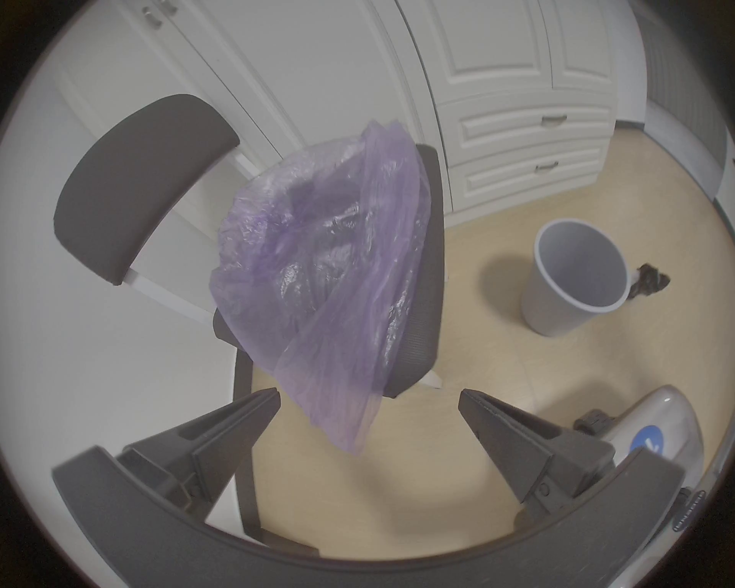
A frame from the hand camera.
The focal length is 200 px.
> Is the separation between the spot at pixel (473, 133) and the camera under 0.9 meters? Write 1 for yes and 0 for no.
1
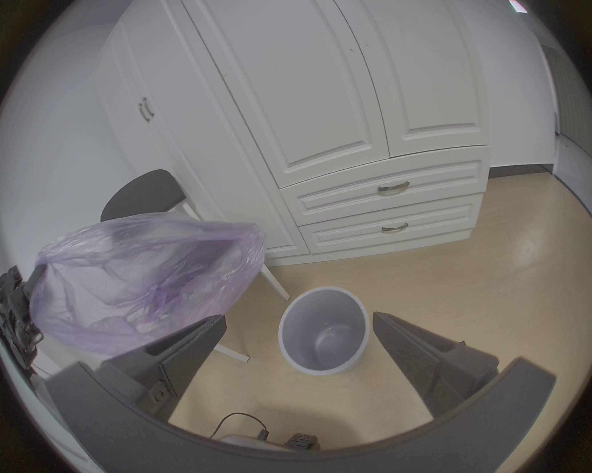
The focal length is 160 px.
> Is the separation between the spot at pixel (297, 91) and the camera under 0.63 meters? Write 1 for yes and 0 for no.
1
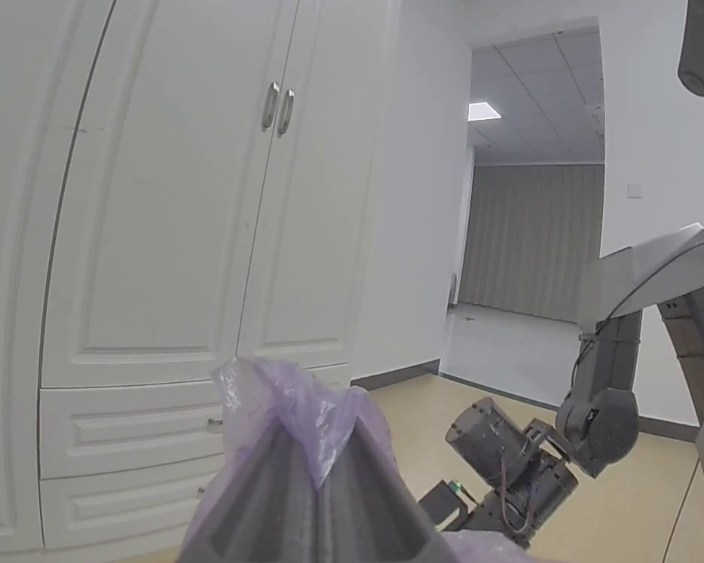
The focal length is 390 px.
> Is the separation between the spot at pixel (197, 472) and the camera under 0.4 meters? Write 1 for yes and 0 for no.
0
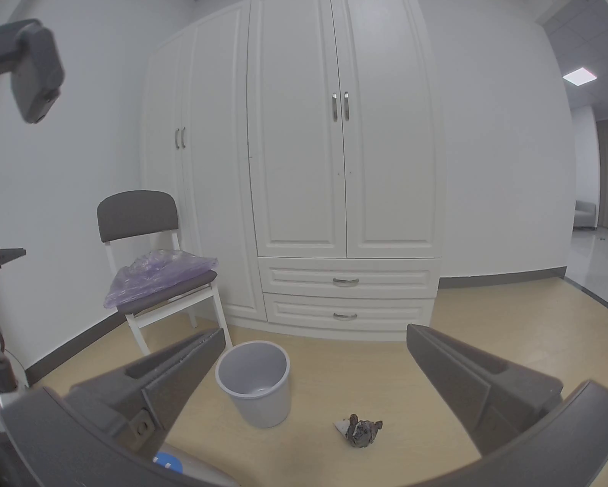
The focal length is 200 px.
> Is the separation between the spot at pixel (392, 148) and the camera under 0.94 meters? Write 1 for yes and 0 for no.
1
